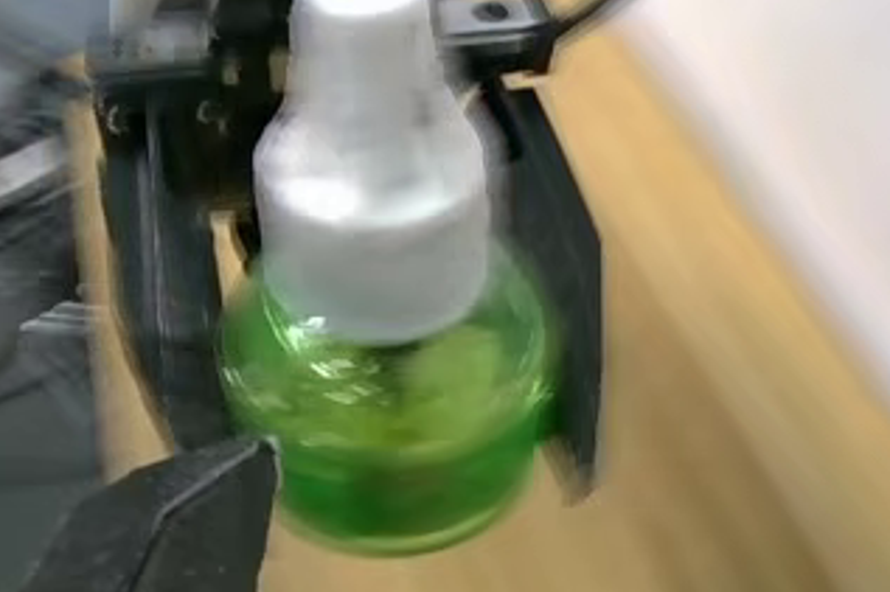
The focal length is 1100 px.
Using top-left origin pixel coordinates, which of the white cap @ (374, 166) or the bottle @ (386, 335) has the maximum vertical coordinate?

The bottle

If y counts upward from the bottom of the image, does min(y of the bottle @ (386, 335), y of the white cap @ (374, 166)) equal the y of the bottle @ (386, 335)?

Yes

